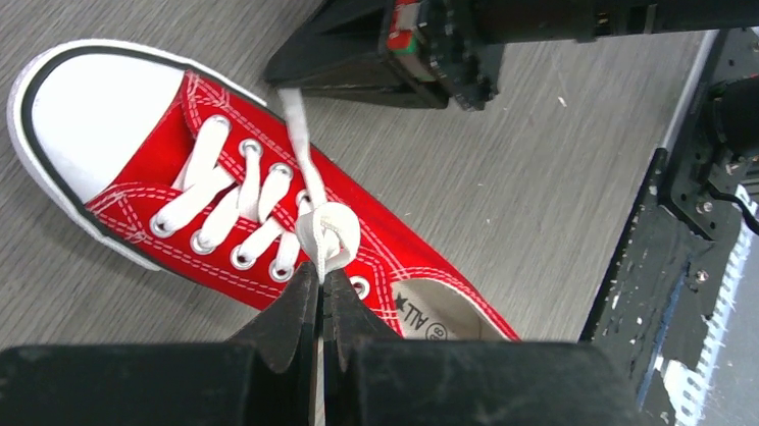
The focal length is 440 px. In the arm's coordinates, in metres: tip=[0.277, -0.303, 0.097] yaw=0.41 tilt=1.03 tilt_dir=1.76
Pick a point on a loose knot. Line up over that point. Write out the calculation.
Loose knot: at (329, 231)
Spot straight below the gripper: (265, 273)
Offset right in the image: about -0.004 m
Offset up in the image: about 0.011 m
Image right, in the arm's axes = (cos(yaw), sin(yaw)) = (cos(0.41), sin(0.41)) = (0.917, 0.399)
Image up, in the arm's axes = (-sin(yaw), cos(yaw)) = (-0.399, 0.917)
Move = offset right * image right + offset up * image up = -0.004 * (0.917, 0.399) + 0.011 * (-0.399, 0.917) = (-0.008, 0.008) m
New position = tip + move = (0.277, -0.303) + (-0.008, 0.008) = (0.269, -0.295) m
Distance to move = sqrt((-0.008)^2 + 0.008^2) = 0.011 m
Lined up before the move (within 0.02 m)? 0.011 < 0.02, so yes
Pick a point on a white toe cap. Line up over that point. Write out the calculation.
White toe cap: at (94, 112)
Spot straight below the gripper: (265, 273)
Offset right in the image: about -0.076 m
Offset up in the image: about 0.059 m
Image right, in the arm's axes = (cos(yaw), sin(yaw)) = (cos(0.41), sin(0.41)) = (0.917, 0.399)
Image up, in the arm's axes = (-sin(yaw), cos(yaw)) = (-0.399, 0.917)
Move = offset right * image right + offset up * image up = -0.076 * (0.917, 0.399) + 0.059 * (-0.399, 0.917) = (-0.093, 0.024) m
New position = tip + move = (0.277, -0.303) + (-0.093, 0.024) = (0.184, -0.279) m
Distance to move = sqrt((-0.093)^2 + 0.024^2) = 0.096 m
Lined up before the move (within 0.02 m)? 0.096 >= 0.02, so no
